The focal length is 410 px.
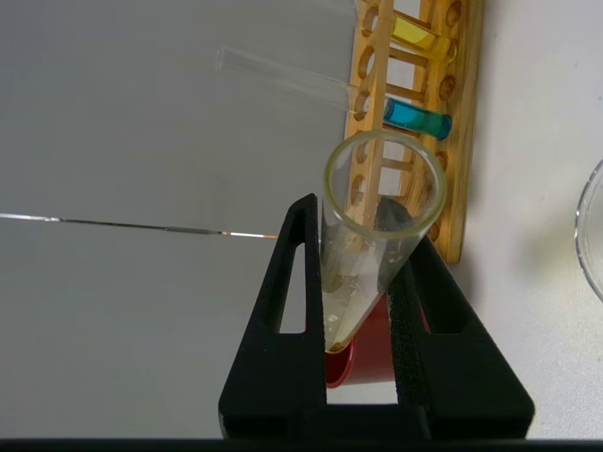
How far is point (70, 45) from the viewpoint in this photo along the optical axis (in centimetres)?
39.9

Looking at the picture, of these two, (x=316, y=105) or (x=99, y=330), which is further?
(x=316, y=105)

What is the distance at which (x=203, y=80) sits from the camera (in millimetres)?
441

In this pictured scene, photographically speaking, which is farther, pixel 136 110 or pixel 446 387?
pixel 136 110

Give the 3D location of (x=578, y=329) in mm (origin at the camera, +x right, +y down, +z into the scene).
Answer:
(150, 56, 213)

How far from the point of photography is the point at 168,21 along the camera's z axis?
0.425m

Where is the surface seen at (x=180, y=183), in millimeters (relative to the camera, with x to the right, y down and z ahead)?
(-130, -46, 441)

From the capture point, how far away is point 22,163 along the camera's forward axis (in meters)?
0.394

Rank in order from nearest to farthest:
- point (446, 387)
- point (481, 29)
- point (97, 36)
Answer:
point (446, 387)
point (481, 29)
point (97, 36)

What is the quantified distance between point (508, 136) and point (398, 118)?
74 millimetres

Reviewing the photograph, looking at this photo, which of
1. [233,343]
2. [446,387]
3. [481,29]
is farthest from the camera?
[233,343]

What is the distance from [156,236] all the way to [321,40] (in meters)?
0.297

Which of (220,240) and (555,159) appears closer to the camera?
(555,159)

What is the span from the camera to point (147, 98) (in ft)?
1.392

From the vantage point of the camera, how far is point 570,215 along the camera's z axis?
0.223 meters

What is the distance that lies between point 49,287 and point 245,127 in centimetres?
25.9

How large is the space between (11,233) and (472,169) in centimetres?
42.0

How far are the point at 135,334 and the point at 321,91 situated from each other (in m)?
0.346

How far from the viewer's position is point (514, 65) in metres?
0.267

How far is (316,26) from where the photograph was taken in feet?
1.572

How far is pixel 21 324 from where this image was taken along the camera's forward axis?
402 millimetres

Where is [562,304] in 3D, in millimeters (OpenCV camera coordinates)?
(148, 44, 223)

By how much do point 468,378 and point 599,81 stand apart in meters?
0.220
